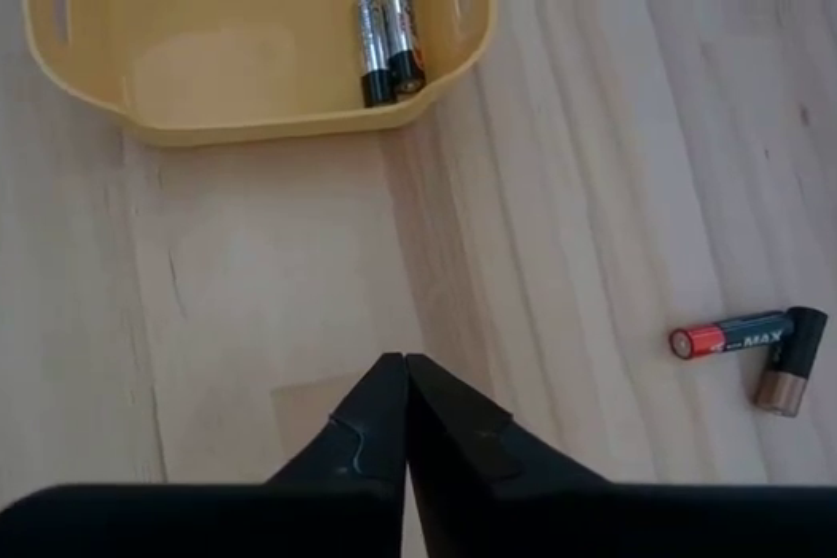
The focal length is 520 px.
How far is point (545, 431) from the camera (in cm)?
22.1
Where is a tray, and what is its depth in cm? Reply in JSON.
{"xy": [212, 72], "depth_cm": 22.5}
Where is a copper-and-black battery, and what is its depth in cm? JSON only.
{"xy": [403, 38], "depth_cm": 22.3}
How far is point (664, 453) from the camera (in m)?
0.225
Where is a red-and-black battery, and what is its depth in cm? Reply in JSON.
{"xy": [753, 331], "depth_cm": 22.3}
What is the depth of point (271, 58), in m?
0.228
